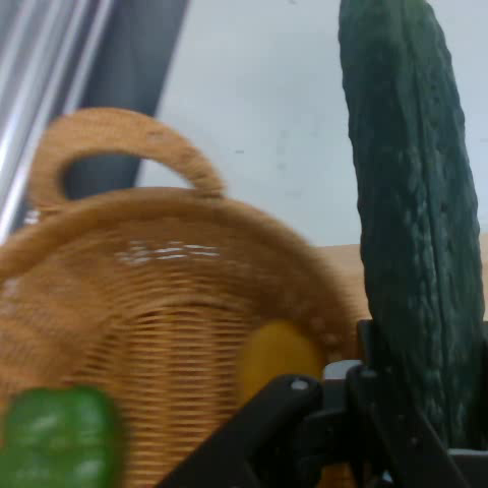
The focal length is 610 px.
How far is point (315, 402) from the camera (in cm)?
13.0
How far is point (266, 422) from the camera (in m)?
0.116
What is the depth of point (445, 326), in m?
0.143
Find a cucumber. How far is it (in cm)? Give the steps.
Location: (417, 203)
Endpoints: (362, 229), (475, 217)
Apparent size = √((475 - 362)² + (229 - 217)²) = 114 px
True size ≈ 2.8 cm
Depth = focal length × true size / apparent size = 610 × 2.8 / 114 = 15.0 cm
